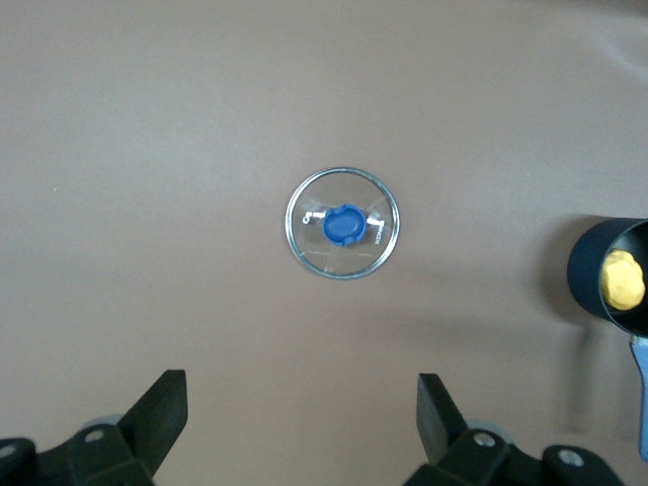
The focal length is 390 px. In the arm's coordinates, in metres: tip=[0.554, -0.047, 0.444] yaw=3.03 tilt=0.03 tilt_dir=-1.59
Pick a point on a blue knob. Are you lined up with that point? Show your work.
Blue knob: pixel (345, 222)
Going straight down, the gripper lands at: (321, 269)
Error right in the image ≈ 0.036 m
Error up in the image ≈ 0.073 m
Image right, in the arm's axes = (cos(yaw), sin(yaw)) = (cos(3.03), sin(3.03)) = (-0.994, 0.111)
Image up, in the arm's axes = (-sin(yaw), cos(yaw)) = (-0.111, -0.994)
Move = error right × image right + error up × image up = 0.036 × (-0.994, 0.111) + 0.073 × (-0.111, -0.994) = (-0.044, -0.069) m
Goal = tip + move = (0.554, -0.047) + (-0.044, -0.069) = (0.510, -0.116) m
Distance to move = √((-0.044)² + (-0.069)²) = 0.082 m
Lined up (within 0.02 m)? 0.082 ≥ 0.02, so no
